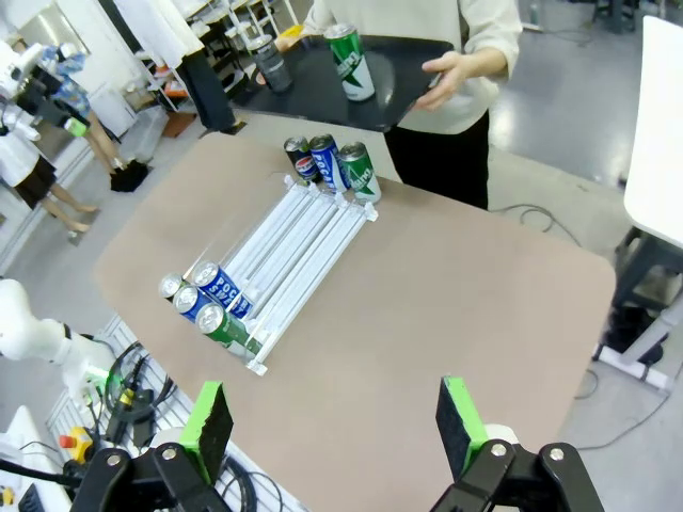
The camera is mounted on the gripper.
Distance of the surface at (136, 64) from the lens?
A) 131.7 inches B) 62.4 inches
A

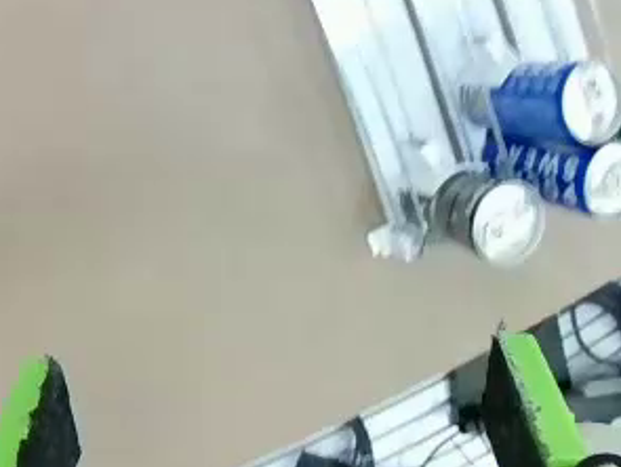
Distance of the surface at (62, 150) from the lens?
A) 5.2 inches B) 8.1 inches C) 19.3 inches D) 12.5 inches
C

